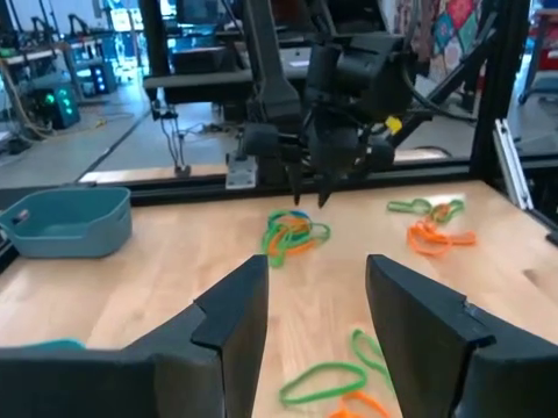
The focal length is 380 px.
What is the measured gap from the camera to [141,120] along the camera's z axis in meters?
4.606

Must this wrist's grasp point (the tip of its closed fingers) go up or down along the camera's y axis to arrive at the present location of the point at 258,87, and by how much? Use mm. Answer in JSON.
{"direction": "up", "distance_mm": 207}

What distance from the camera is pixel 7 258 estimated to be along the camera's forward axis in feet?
1.615

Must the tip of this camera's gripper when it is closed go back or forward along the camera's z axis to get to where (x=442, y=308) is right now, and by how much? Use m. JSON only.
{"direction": "back", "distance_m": 0.038}

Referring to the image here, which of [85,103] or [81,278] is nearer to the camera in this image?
[81,278]

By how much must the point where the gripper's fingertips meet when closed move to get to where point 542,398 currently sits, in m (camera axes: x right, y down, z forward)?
(0.020, 0.003, -0.065)

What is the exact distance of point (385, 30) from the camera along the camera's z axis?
0.398 m

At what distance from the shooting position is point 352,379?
31.2cm

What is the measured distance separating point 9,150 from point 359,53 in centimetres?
441.5

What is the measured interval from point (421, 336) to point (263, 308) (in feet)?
0.119

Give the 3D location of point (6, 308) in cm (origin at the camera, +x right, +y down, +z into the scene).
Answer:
(-30.4, 11.1, 41.9)

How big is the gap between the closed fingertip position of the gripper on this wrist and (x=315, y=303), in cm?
30.0

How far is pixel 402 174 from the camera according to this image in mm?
650

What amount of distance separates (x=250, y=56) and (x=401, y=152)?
0.375 metres

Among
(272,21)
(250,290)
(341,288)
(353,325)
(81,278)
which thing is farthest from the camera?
(272,21)

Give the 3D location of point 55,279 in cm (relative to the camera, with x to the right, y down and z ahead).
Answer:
(-27.5, 8.7, 46.3)

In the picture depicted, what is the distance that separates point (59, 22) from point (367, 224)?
5.318m

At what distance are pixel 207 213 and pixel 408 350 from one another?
0.536 meters

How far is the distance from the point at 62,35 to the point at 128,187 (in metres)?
4.961

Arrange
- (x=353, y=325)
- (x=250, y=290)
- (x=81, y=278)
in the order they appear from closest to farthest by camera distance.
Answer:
(x=250, y=290), (x=353, y=325), (x=81, y=278)

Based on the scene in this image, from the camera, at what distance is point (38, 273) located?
0.475m

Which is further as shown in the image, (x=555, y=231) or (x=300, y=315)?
(x=555, y=231)

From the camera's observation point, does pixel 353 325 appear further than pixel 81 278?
No

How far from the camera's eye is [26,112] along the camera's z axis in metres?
4.228

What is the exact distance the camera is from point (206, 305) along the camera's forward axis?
2.89 inches

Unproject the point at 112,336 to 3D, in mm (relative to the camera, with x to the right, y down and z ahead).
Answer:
(-165, 126, 371)

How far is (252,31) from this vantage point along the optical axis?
21.92 inches
